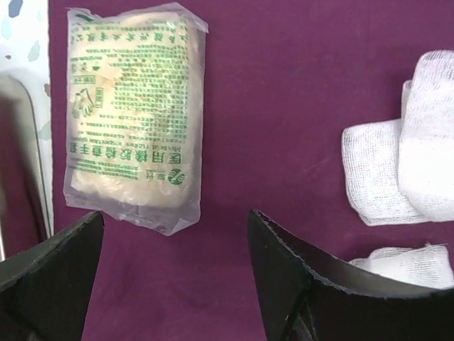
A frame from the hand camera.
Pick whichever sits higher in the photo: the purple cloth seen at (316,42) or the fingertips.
The purple cloth seen at (316,42) is higher in the photo.
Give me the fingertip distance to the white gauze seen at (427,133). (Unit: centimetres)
Around 11.8 centimetres to the white gauze seen at (427,133).
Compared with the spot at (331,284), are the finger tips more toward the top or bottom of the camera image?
The finger tips are nearer the top of the camera image than the spot at (331,284).
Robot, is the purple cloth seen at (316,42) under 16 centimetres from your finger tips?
Yes
